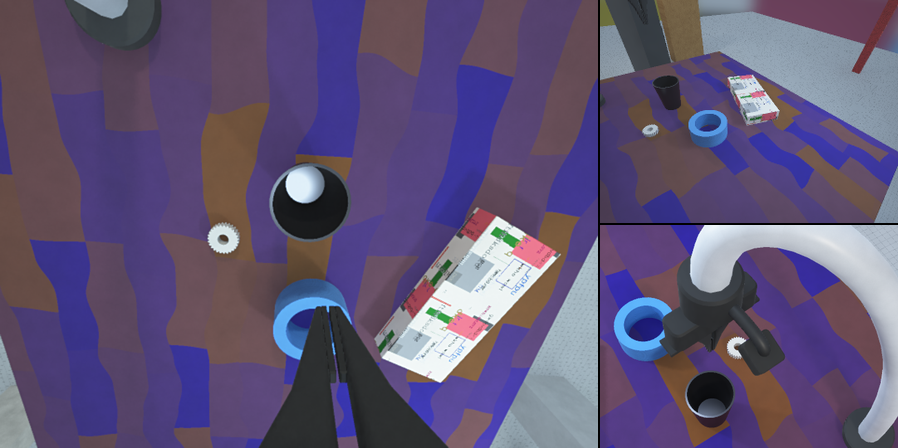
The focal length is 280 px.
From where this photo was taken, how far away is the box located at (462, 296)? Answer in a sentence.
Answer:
The camera sees the box located at (462, 296) at a depth of 387 mm.
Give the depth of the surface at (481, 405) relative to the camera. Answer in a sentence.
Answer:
The camera sees the surface at (481, 405) at a depth of 524 mm.
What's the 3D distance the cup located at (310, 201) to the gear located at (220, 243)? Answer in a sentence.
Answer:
The segment joining the cup located at (310, 201) and the gear located at (220, 243) has a length of 136 mm.
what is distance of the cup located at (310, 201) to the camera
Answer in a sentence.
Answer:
The cup located at (310, 201) appears at a camera distance of 372 mm.
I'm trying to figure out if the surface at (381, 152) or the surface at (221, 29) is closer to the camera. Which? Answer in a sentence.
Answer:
Comparing the surface at (381, 152) and the surface at (221, 29), the smaller distance from the camera belongs to the surface at (221, 29).
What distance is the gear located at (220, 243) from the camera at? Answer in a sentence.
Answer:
From the viewpoint of this photo, the gear located at (220, 243) is 381 mm away.
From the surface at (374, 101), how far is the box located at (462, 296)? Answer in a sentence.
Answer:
The surface at (374, 101) and the box located at (462, 296) sit about 292 mm from each other.
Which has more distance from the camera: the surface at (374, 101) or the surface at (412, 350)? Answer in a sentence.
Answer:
As for the surface at (412, 350) and the surface at (374, 101), the farther away is the surface at (412, 350).
